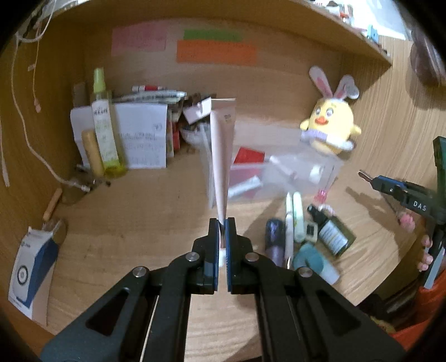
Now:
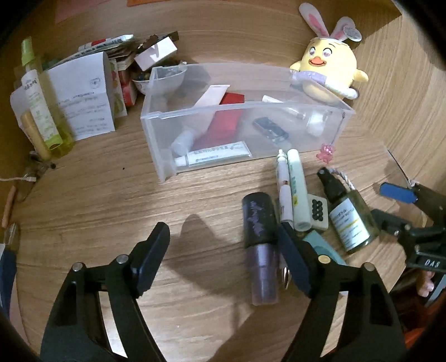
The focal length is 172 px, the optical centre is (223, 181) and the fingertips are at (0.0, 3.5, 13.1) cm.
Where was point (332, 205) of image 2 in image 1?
[320, 227]
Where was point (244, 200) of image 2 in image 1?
[265, 221]
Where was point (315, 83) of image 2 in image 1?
[318, 140]
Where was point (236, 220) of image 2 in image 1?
[258, 235]
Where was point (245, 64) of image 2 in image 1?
[267, 127]
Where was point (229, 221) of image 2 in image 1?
[254, 235]
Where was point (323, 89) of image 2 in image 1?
[324, 145]
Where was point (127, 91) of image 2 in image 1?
[175, 137]
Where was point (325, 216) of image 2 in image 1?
[315, 234]
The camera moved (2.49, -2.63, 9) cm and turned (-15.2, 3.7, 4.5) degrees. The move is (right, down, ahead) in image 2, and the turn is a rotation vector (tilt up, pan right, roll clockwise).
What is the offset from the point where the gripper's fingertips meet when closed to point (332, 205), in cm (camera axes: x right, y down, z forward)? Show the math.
Same point in image 1: (320, 227)
Lens distortion: too large to triangulate
Estimated depth ≈ 14.5 cm
Right of the camera ≈ 10.8 cm
Down from the camera ≈ 2.4 cm
From the fingertips = (right, down, depth) - fingertips = (10.8, 2.4, 14.5) - (0.0, 3.5, 13.1) = (10.8, -1.1, 1.4) cm
Between the fingers? no
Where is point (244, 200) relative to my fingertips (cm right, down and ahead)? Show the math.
Same point in image 1: (265, 221)
Lens distortion: too large to triangulate
Estimated depth ≈ 14.4 cm
Right of the camera = (x - centre x) × depth / focal length = (244 - 223) × 14.4 / 172 = 1.8 cm
Down from the camera = (y - centre y) × depth / focal length = (200 - 181) × 14.4 / 172 = 1.6 cm
From the fingertips = (right, down, depth) - fingertips = (1.8, 1.6, 14.4) - (0.0, 3.5, 13.1) = (1.8, -1.9, 1.3) cm
Between the fingers? no
